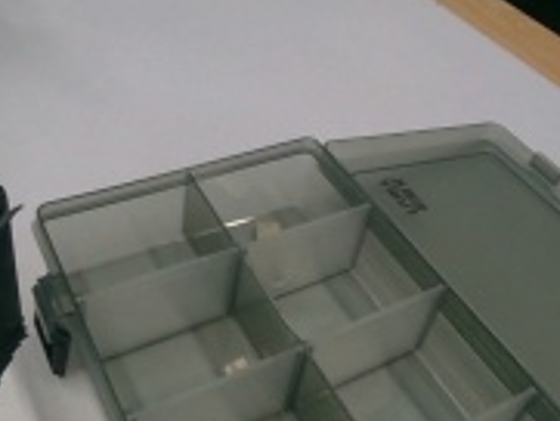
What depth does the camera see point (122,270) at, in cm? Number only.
29.5

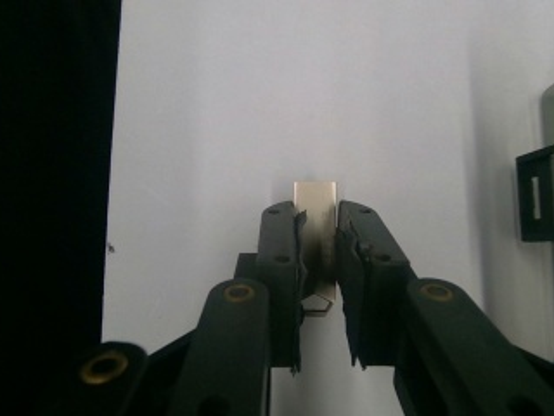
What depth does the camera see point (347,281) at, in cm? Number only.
8.4

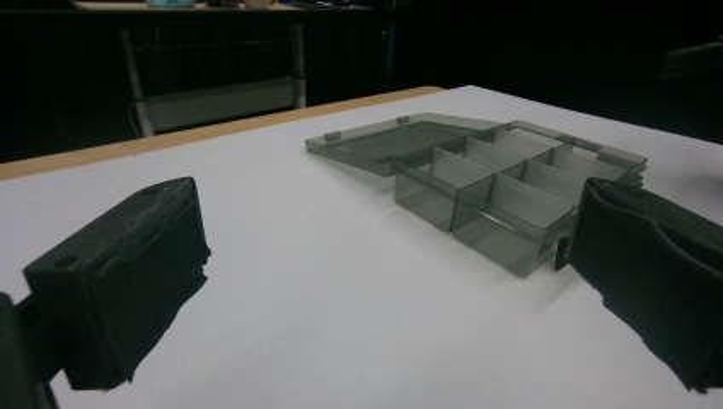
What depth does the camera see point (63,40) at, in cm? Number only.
127.1

